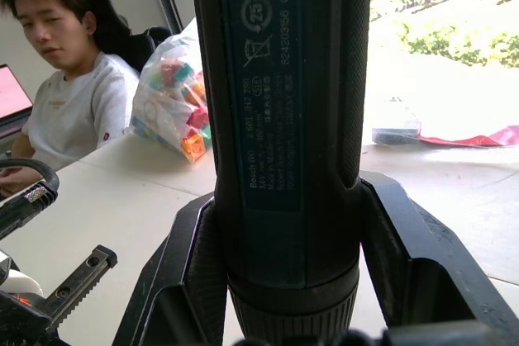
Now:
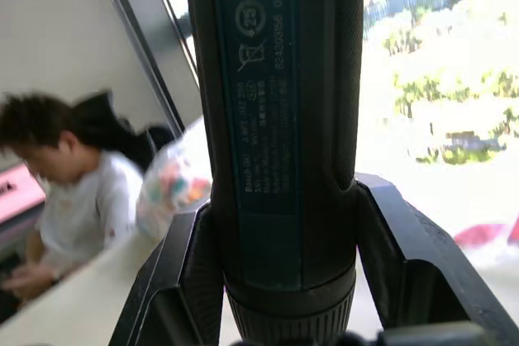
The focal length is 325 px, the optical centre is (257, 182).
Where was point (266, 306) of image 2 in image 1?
on the gripper
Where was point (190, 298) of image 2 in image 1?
on the gripper
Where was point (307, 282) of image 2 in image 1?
on the gripper
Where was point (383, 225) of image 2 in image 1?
on the gripper
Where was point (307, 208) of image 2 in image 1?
on the gripper
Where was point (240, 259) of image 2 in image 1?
on the gripper
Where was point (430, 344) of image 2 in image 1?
on the gripper
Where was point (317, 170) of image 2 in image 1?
on the gripper
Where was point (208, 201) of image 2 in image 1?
on the gripper
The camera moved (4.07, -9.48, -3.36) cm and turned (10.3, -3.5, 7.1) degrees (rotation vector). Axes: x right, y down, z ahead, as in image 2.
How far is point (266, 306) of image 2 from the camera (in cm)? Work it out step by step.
Match in image 1: it moves with the camera, so can't triangulate
Depth by eye ≈ 8.2 cm
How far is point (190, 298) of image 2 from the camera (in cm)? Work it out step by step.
Match in image 1: it moves with the camera, so can't triangulate
Depth by eye ≈ 6.2 cm
